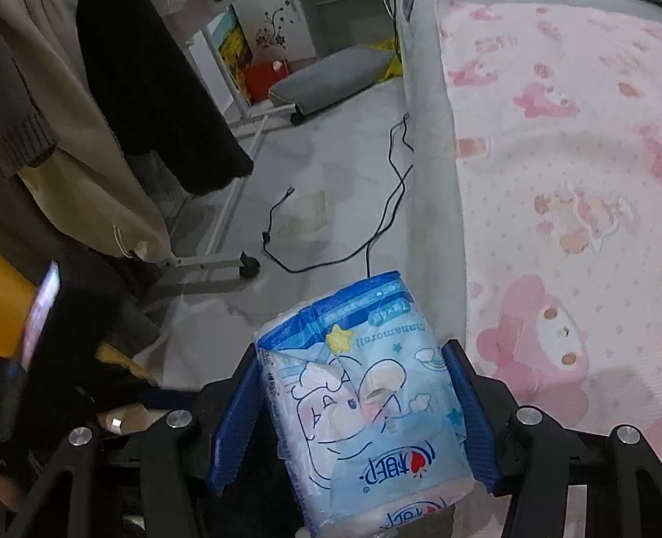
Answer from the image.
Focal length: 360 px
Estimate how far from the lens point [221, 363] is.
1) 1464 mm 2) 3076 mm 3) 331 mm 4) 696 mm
4)
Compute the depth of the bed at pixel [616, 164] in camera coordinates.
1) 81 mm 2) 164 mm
2)
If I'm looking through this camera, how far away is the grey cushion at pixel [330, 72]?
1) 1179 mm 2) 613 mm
1)
